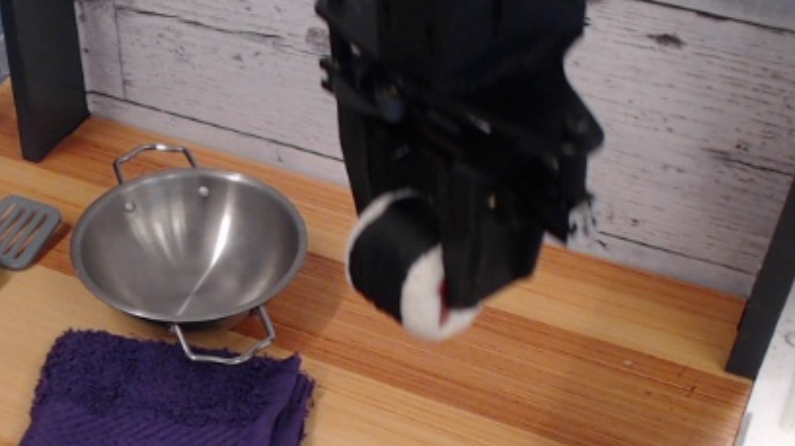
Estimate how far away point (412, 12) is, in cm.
28.3
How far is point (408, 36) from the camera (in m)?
0.289
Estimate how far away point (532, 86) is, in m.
0.285
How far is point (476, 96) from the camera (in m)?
0.285
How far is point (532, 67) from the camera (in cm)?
29.1
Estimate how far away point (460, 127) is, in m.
0.308
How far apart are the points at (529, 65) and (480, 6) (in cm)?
2.4
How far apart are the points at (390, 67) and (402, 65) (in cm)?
0.4
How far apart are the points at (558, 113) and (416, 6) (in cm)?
4.2
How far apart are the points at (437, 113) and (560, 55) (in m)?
0.036
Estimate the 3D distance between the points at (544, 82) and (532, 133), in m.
0.022
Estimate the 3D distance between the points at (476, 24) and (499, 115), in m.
0.022
